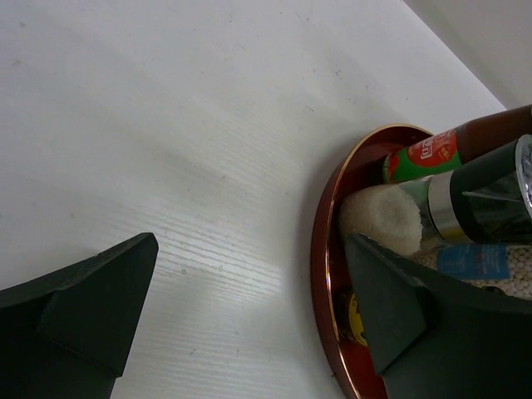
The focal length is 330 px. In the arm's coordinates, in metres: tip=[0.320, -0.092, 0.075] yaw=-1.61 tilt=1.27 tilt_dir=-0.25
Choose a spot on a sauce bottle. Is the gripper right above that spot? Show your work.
Sauce bottle: at (451, 149)
Going straight down, the gripper lands at: (195, 258)
Gap right in the image ≈ 0.160 m
Gap up in the image ≈ 0.082 m
Image right, in the arm's axes = (cos(yaw), sin(yaw)) = (cos(-1.61), sin(-1.61)) = (-0.039, -0.999)
Image up, in the arm's axes = (-sin(yaw), cos(yaw)) = (0.999, -0.039)
Move = gap right × image right + gap up × image up = 0.160 × (-0.039, -0.999) + 0.082 × (0.999, -0.039) = (0.076, -0.163) m
Target = tip + move = (0.320, -0.092) + (0.076, -0.163) = (0.396, -0.255) m
Distance to move = √(0.076² + (-0.163)²) = 0.180 m
Lined up (within 0.02 m)? 0.180 ≥ 0.02, so no
